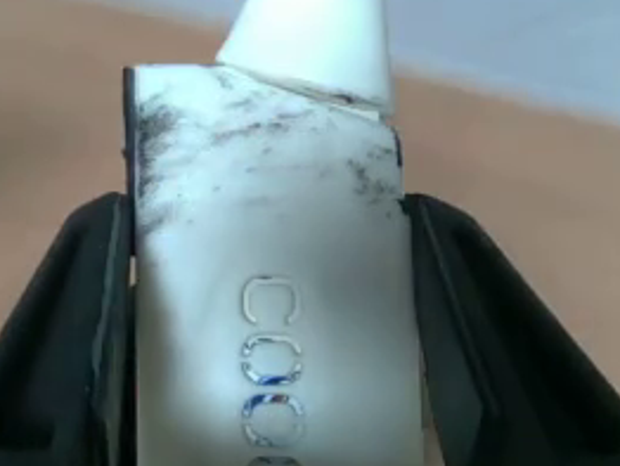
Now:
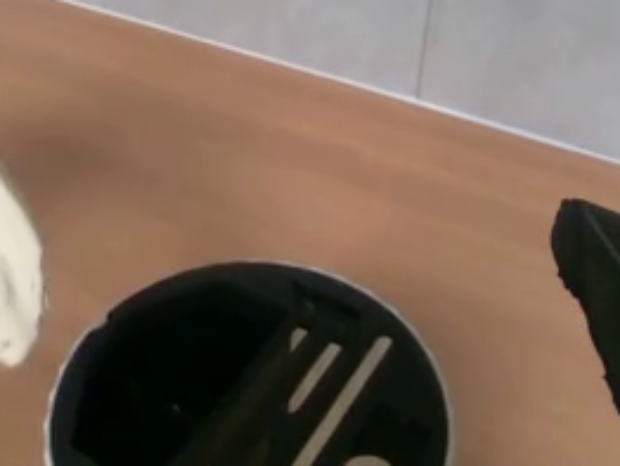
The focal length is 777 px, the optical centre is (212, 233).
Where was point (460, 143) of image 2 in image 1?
[446, 105]
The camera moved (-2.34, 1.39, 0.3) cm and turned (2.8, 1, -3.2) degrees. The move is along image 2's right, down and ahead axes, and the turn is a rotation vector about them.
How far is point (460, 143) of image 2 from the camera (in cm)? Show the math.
Match in image 1: (446, 105)
Lens distortion: small
Without the rotation = (446, 105) rotated by (-2.8, -1, 3.2) degrees = (435, 157)
Disparity in x = 435 - 460 = -25 px
Pixels from centre = 435 - 212 = 223 px
Depth = (focal length * move right - pixels from centre * move ahead) / disparity = (777 * (-2.34) - 223 * 0.3) / (-25) = (-1818.18 - 66.9) / (-25) = -1885.08 / (-25) = 75.4 cm
